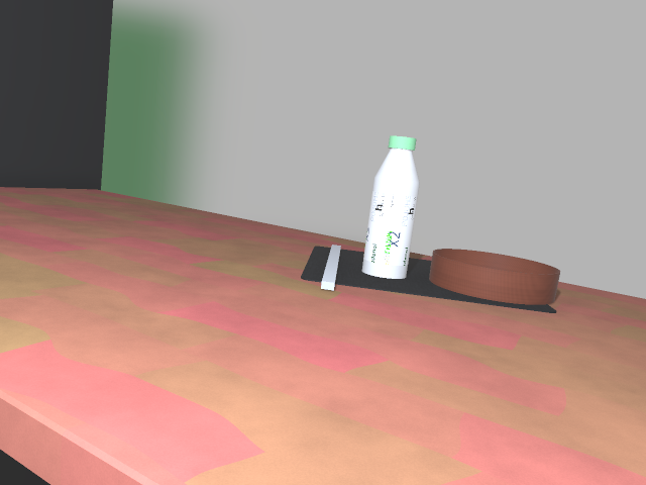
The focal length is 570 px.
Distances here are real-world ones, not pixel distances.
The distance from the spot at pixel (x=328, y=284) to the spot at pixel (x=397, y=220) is 0.133 m.
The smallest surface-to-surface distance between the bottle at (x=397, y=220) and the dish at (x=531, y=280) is 0.026 m.
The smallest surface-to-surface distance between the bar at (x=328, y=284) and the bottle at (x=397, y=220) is 0.029 m.
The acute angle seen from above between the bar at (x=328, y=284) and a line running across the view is 87°.
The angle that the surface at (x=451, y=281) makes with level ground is 89°.
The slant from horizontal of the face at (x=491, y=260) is 90°.
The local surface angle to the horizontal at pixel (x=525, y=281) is 90°.
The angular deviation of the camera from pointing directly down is 82°.
